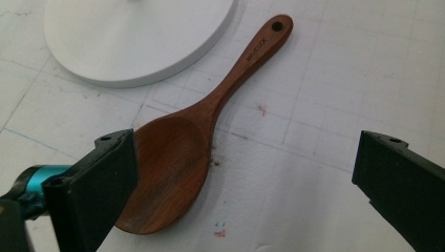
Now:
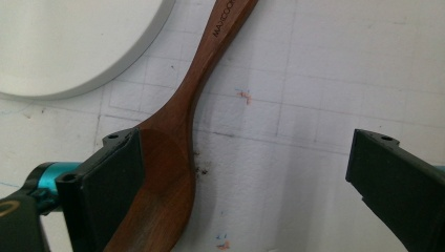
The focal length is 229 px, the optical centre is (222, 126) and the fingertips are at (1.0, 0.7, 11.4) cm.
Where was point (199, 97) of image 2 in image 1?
[226, 101]
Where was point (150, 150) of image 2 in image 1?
[178, 135]
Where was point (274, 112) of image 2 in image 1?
[283, 125]
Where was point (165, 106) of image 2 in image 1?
[198, 102]
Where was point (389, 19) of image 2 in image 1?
[380, 73]
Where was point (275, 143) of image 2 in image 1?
[281, 149]
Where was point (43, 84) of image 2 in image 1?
[108, 73]
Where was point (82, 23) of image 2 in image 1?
[151, 38]
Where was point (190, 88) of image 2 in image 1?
[221, 93]
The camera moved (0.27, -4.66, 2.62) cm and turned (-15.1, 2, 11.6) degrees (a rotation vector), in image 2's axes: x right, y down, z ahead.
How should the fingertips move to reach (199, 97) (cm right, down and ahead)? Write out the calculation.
In image 1: (226, 101)
Lens distortion: small
Corrected for the turn = (226, 101) rotated by (15.1, -2, -11.6) degrees = (206, 38)
Disparity in y = 38 - 97 = -59 px
Pixels from centre = 38 - 126 = -88 px
Depth = (focal length * move down - pixels from centre * move ahead) / disparity = (229 * (-4.66) - (-88) * 2.62) / (-59) = (-1067.14 - (-230.56)) / (-59) = -836.58 / (-59) = 14.2 cm
Right of the camera = (x - centre x) * depth / focal length = (199 - 222) * 14.2 / 229 = -1.4 cm
Down from the camera = (y - centre y) * depth / focal length = (97 - 126) * 14.2 / 229 = -1.8 cm
Offset = (right, down, depth) - fingertips = (-1.4, -1.8, 14.2) - (1.0, 0.7, 11.4) = (-2.4, -2.5, 2.8) cm
Between the fingers? no
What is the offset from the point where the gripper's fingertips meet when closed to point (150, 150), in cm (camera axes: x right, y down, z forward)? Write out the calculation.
In image 1: (178, 135)
Lens distortion: small
Corrected for the turn = (178, 135) rotated by (15.1, -2, -11.6) degrees = (165, 84)
Disparity in y = 84 - 150 = -66 px
Pixels from centre = 84 - 126 = -42 px
Depth = (focal length * move down - pixels from centre * move ahead) / disparity = (229 * (-4.66) - (-42) * 2.62) / (-66) = (-1067.14 - (-110.04)) / (-66) = -957.1 / (-66) = 14.5 cm
Right of the camera = (x - centre x) * depth / focal length = (150 - 222) * 14.5 / 229 = -4.6 cm
Down from the camera = (y - centre y) * depth / focal length = (150 - 126) * 14.5 / 229 = 1.5 cm
Offset = (right, down, depth) - fingertips = (-4.6, 1.5, 14.5) - (1.0, 0.7, 11.4) = (-5.6, 0.8, 3.1) cm
Between the fingers? no
